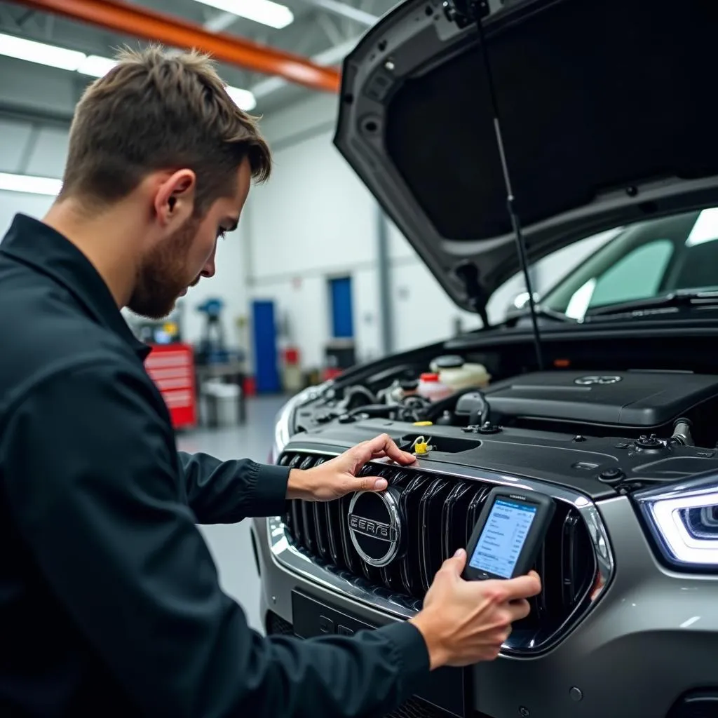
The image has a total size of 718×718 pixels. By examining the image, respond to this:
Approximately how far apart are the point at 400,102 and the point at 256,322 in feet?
31.9

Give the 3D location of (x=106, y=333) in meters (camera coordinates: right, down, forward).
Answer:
(-0.28, -0.03, 0.76)

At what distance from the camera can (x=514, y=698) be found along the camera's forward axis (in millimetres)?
1030

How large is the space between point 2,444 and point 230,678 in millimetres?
332

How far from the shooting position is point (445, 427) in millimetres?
1480

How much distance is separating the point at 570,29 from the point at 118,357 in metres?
1.48

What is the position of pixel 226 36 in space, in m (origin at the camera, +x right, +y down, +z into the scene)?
(-1.31, -3.18, 6.69)

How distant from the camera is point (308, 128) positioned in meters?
10.9

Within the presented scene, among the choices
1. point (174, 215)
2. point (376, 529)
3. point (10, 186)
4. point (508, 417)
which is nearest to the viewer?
point (174, 215)

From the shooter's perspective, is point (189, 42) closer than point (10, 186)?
No

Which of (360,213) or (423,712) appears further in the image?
(360,213)

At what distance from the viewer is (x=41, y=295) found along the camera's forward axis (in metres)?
0.76

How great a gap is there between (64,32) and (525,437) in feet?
21.2

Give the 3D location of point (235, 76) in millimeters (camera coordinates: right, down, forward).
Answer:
(-1733, -3984, 9531)

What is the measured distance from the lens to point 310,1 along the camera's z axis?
6.59 m

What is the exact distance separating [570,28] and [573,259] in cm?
606

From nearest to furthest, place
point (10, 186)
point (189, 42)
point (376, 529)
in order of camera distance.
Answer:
point (376, 529) → point (10, 186) → point (189, 42)

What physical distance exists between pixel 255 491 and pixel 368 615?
12.5 inches

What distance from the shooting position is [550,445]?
1257 mm

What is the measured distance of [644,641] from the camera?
2.99 feet

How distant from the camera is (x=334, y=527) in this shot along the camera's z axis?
1.43 metres

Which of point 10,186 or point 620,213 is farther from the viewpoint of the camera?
point 10,186

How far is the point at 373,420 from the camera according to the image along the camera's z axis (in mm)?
1636
